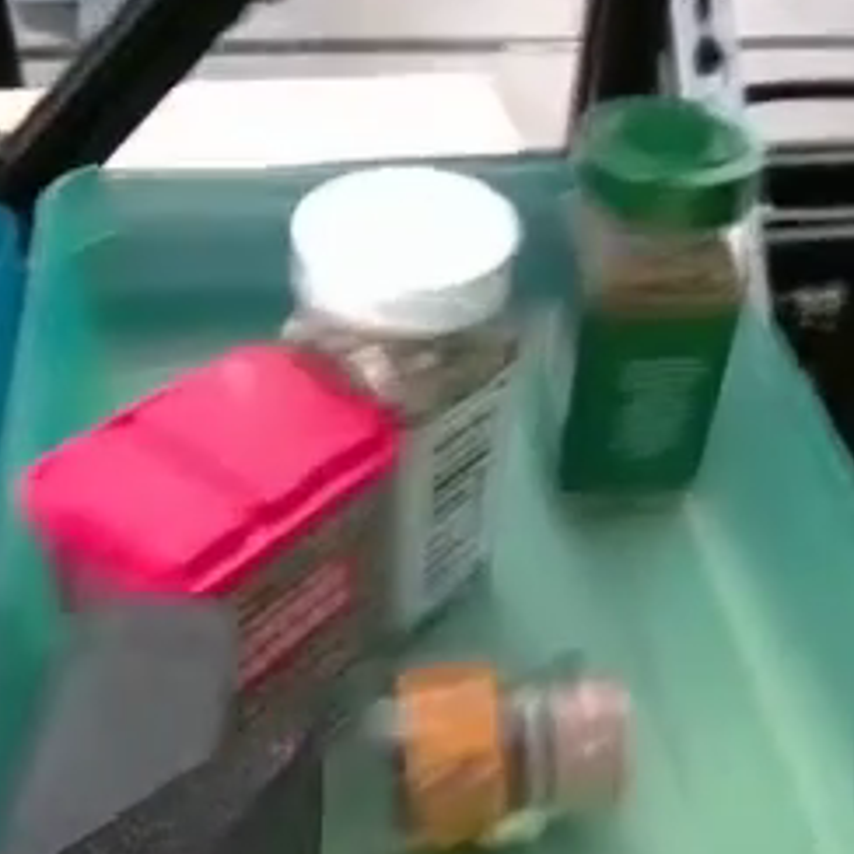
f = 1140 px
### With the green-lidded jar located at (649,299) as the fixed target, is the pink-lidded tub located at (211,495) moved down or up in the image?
Up

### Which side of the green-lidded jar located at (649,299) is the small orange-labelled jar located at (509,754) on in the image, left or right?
Left

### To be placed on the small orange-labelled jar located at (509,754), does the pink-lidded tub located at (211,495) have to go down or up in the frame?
Down

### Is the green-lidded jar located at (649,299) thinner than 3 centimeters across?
No

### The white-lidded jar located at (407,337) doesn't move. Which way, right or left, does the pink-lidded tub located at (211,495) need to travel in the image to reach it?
Right

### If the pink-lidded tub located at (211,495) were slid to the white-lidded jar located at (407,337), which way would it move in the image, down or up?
Up

